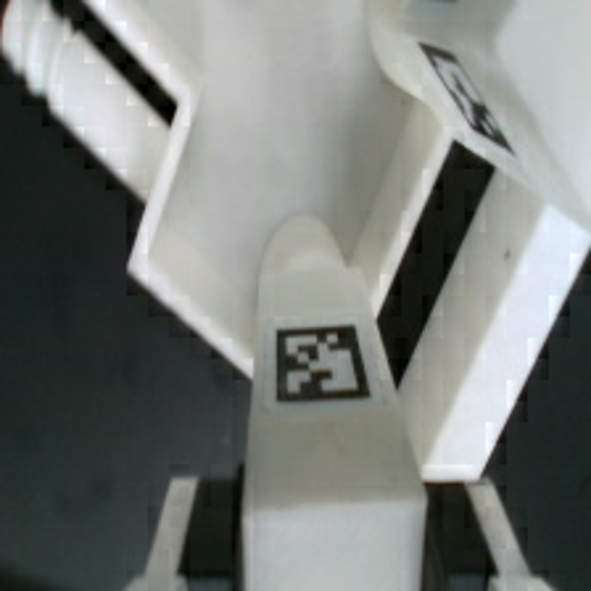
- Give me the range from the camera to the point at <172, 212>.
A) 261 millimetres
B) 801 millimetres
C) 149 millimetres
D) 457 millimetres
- C
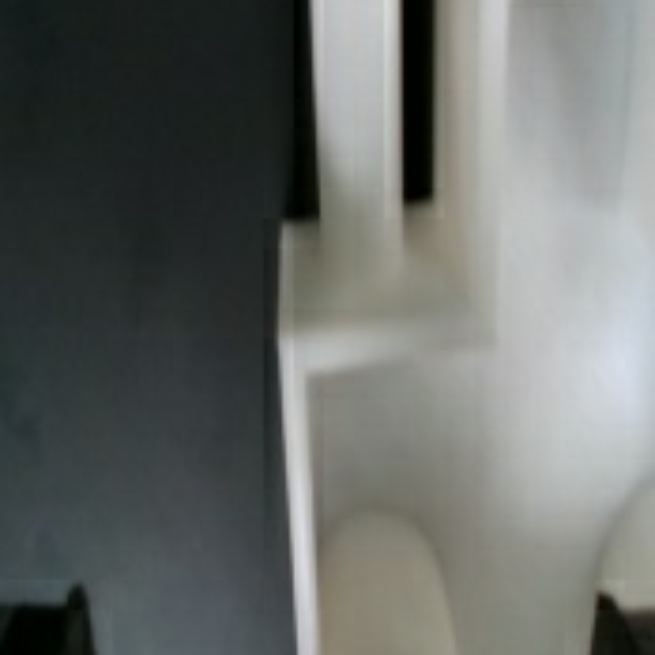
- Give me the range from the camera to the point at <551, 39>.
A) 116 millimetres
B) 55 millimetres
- A
